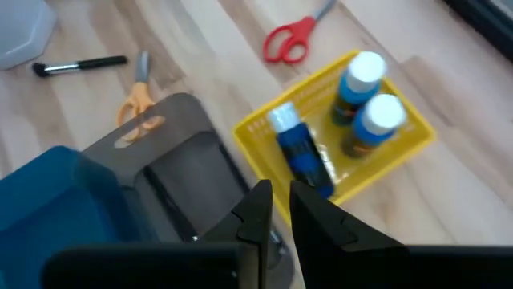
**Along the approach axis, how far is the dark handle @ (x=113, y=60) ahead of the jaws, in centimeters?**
28.0

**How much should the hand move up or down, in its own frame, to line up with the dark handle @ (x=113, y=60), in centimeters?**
4.1 up

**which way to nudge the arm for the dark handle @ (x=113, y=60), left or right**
left

